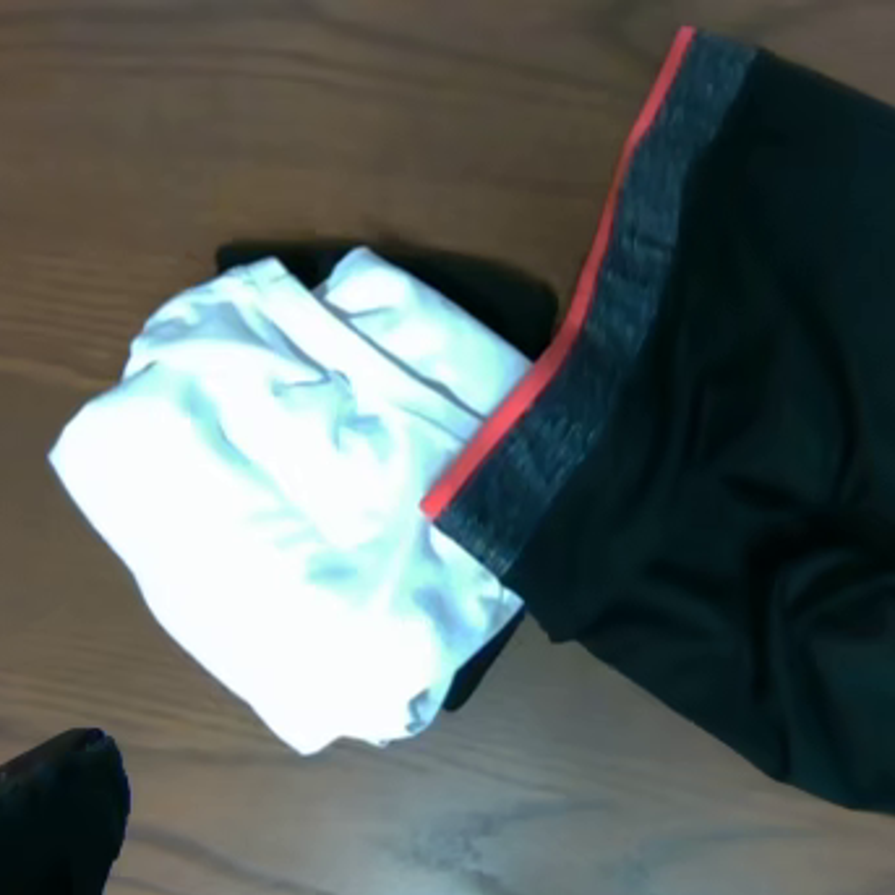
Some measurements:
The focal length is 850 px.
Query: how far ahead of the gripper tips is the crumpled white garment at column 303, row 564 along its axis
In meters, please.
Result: 0.249 meters from the fingertips.
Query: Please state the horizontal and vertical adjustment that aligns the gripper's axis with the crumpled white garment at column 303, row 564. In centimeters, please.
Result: It's 10.0 centimeters to the left and 13.2 centimeters down.
